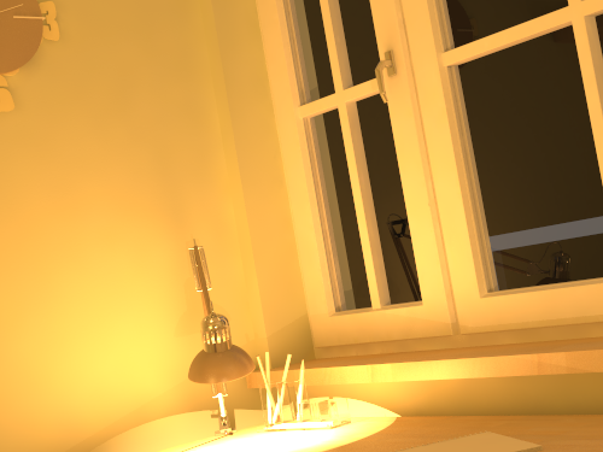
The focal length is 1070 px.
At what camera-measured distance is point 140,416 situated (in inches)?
101

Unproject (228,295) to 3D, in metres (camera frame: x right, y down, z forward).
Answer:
(-0.19, 0.18, 2.77)

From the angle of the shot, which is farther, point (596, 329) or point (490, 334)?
point (490, 334)

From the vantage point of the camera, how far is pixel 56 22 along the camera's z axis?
101 inches

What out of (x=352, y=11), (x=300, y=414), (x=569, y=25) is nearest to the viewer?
(x=569, y=25)

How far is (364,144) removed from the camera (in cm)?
263

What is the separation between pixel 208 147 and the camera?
9.18 ft

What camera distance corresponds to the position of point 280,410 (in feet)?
8.15

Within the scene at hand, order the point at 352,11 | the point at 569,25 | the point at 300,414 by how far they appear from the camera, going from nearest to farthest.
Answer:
the point at 569,25 → the point at 300,414 → the point at 352,11

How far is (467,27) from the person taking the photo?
2.34 m

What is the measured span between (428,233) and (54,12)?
1.04 metres

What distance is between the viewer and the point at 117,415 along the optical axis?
253 cm

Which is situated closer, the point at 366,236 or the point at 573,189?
the point at 573,189

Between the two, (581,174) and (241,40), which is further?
(241,40)

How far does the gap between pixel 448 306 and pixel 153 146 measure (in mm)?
846

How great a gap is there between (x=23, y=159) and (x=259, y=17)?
792 millimetres

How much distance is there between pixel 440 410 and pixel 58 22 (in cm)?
129

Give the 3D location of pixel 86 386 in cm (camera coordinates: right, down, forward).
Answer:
(-50, 37, 249)

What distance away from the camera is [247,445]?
7.53 ft

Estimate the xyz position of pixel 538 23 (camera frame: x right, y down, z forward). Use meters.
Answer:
(0.48, -0.41, 2.17)

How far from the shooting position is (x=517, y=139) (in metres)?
2.26

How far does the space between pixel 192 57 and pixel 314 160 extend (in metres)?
0.42

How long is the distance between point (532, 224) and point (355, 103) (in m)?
0.61
